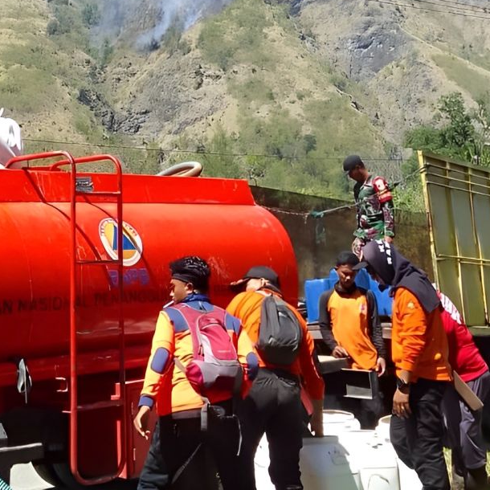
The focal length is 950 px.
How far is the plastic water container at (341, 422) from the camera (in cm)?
705.1
